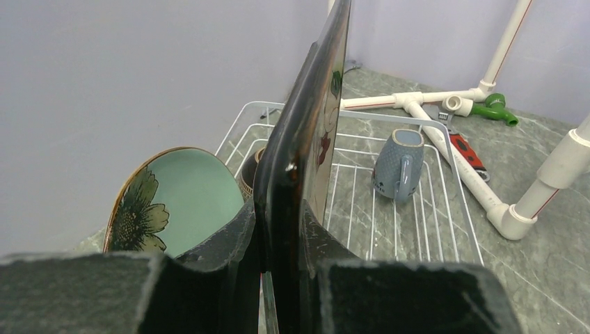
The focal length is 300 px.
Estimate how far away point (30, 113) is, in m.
0.33
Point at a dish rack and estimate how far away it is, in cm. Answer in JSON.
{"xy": [419, 229], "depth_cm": 43.8}
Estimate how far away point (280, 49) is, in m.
0.64
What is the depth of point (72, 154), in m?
0.38
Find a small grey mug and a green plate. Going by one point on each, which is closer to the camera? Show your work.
Small grey mug: pixel (398, 165), depth ≈ 41.2 cm
Green plate: pixel (179, 201), depth ≈ 29.9 cm
Compare the depths: 29.9 < 41.2
Answer: green plate
